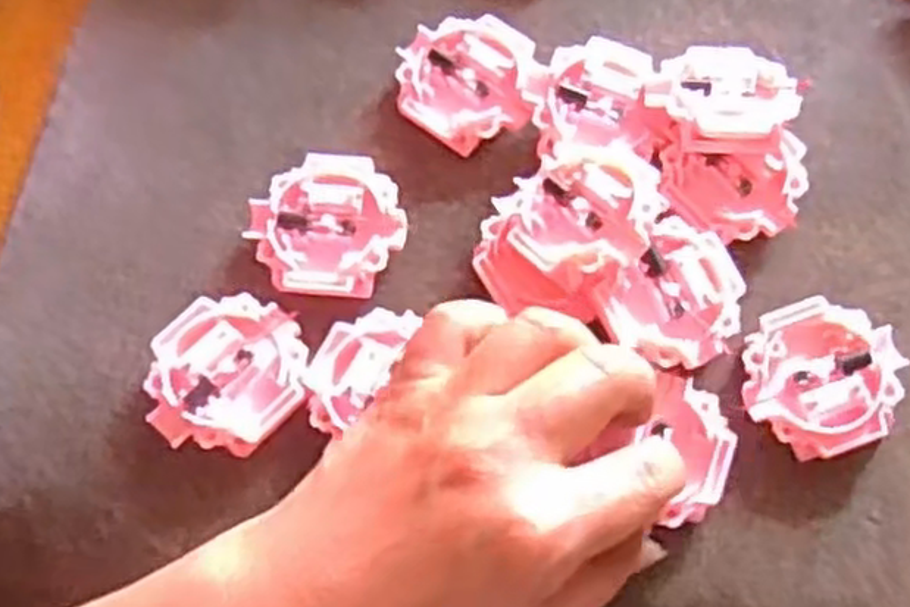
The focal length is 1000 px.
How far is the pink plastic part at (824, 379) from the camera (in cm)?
34.7
